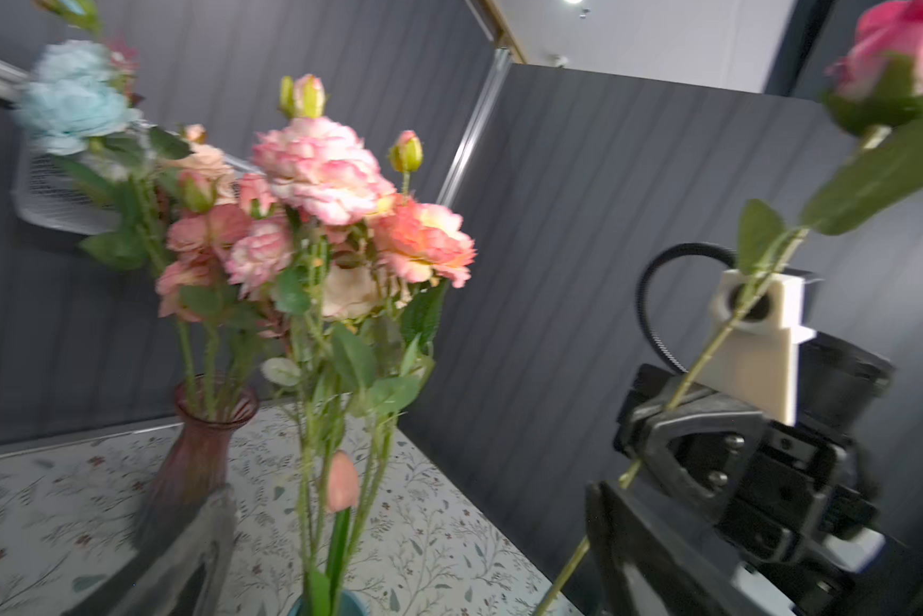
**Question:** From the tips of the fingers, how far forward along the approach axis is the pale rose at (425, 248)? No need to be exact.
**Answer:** 6 in

